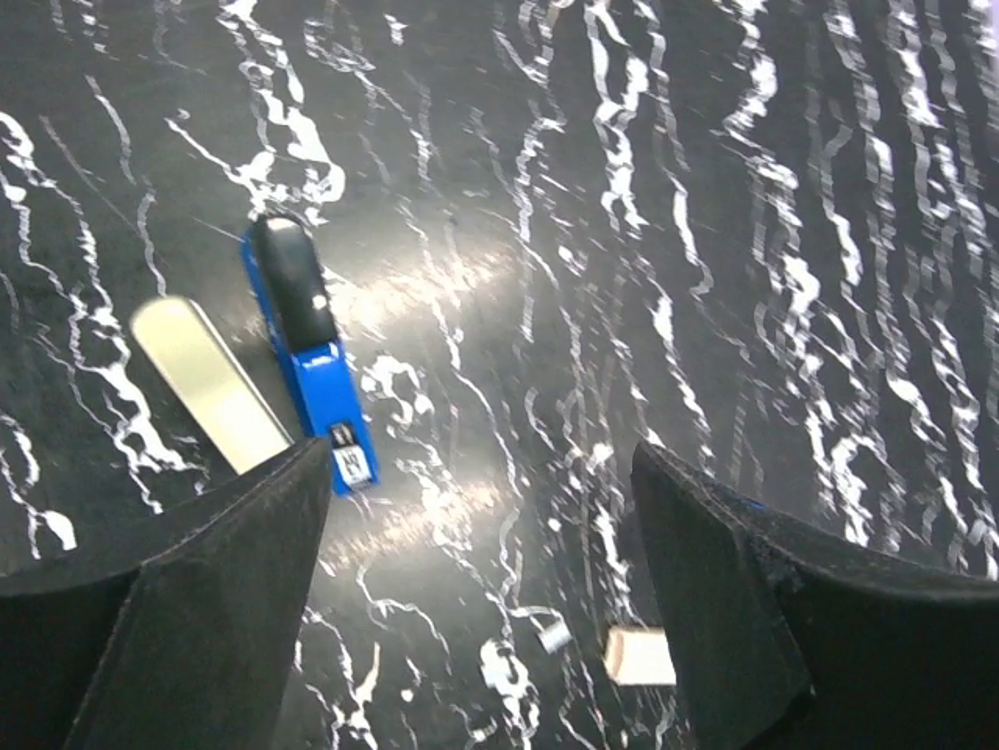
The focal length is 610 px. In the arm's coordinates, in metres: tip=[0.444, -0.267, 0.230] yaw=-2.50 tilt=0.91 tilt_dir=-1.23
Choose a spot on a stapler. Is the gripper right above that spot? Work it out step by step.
Stapler: at (320, 392)
Where the gripper would land: (363, 410)
Offset right in the image ≈ -0.021 m
Offset up in the image ≈ 0.010 m
Image right, in the arm's axes = (cos(yaw), sin(yaw)) = (cos(-2.50), sin(-2.50)) = (-0.801, -0.598)
Image up, in the arm's axes = (-sin(yaw), cos(yaw)) = (0.598, -0.801)
Move = offset right * image right + offset up * image up = -0.021 * (-0.801, -0.598) + 0.010 * (0.598, -0.801) = (0.023, 0.005) m
Target = tip + move = (0.444, -0.267) + (0.023, 0.005) = (0.467, -0.262) m
Distance to move = sqrt(0.023^2 + 0.005^2) = 0.024 m
Lined up (within 0.02 m)? 0.024 >= 0.02, so no
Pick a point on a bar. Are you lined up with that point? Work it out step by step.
Bar: at (211, 383)
Where the gripper would land: (363, 410)
Offset right in the image ≈ -0.071 m
Offset up in the image ≈ 0.014 m
Image right, in the arm's axes = (cos(yaw), sin(yaw)) = (cos(-2.50), sin(-2.50)) = (-0.801, -0.598)
Image up, in the arm's axes = (-sin(yaw), cos(yaw)) = (0.598, -0.801)
Move = offset right * image right + offset up * image up = -0.071 * (-0.801, -0.598) + 0.014 * (0.598, -0.801) = (0.065, 0.031) m
Target = tip + move = (0.444, -0.267) + (0.065, 0.031) = (0.509, -0.236) m
Distance to move = sqrt(0.065^2 + 0.031^2) = 0.072 m
Lined up (within 0.02 m)? 0.072 >= 0.02, so no
